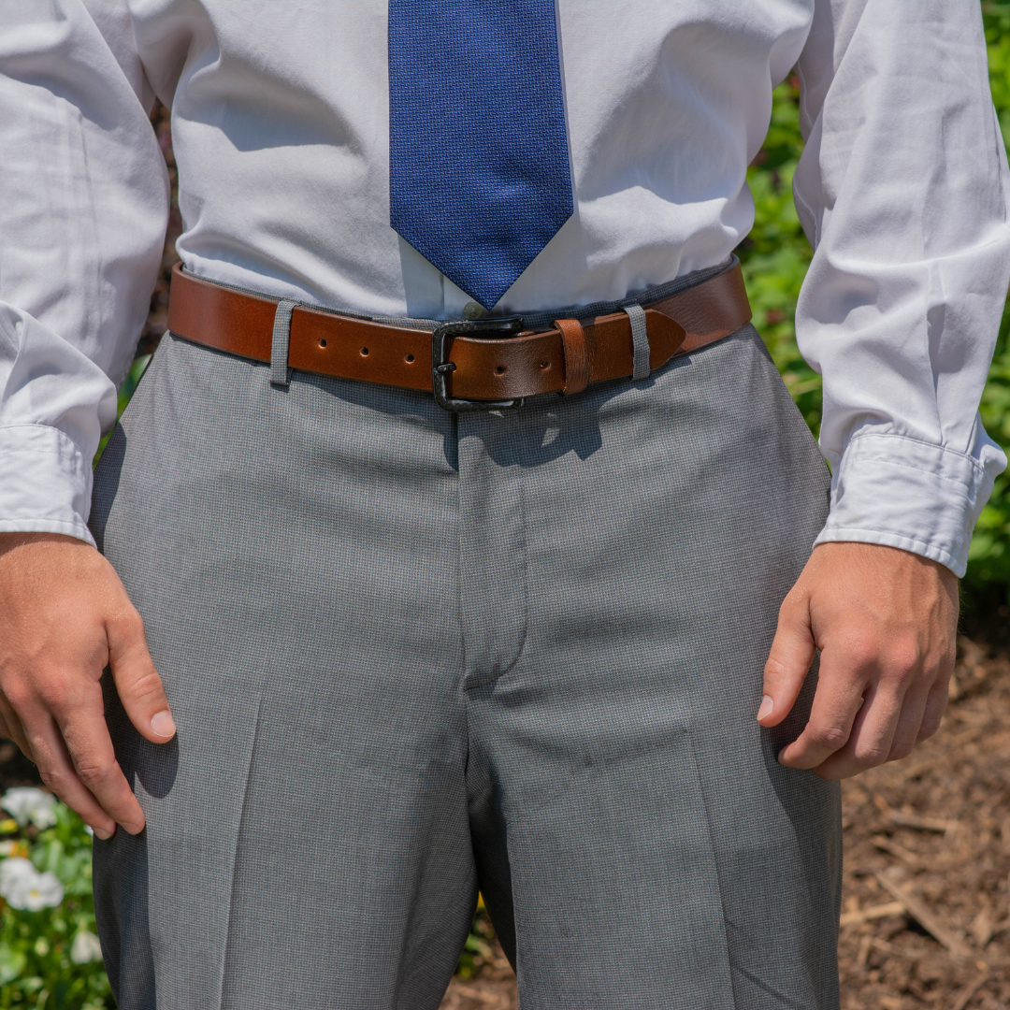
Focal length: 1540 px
Has the dark metal buckle located at (450, 367) got more than 1600 mm of space between it and the camera? Write 1 for yes and 0 for no. 0
What distance is the brown leather belt located at (459, 343) from the camera at, in millimetres? Roughly is fine. 871 mm
Give the depth of the belt loop located at (281, 344) relative to the camera. Report lengths in millimetres. Roughly is fine. 887 mm
From the camera, how far is the spot at pixel (246, 268), in millimetres? Roughly is fine. 909 mm
